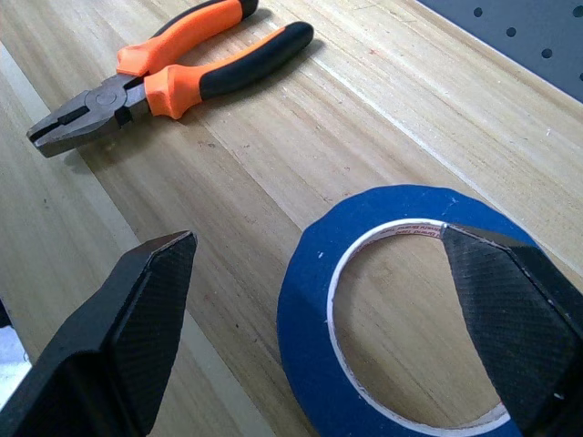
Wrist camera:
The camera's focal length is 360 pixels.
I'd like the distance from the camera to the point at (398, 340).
about 13.6 centimeters
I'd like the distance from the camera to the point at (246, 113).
about 19.3 centimeters
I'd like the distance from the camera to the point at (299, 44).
about 20.8 centimeters
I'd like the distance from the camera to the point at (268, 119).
about 19.2 centimeters
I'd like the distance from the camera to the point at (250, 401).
about 12.3 centimeters
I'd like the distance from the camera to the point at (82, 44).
about 21.6 centimeters
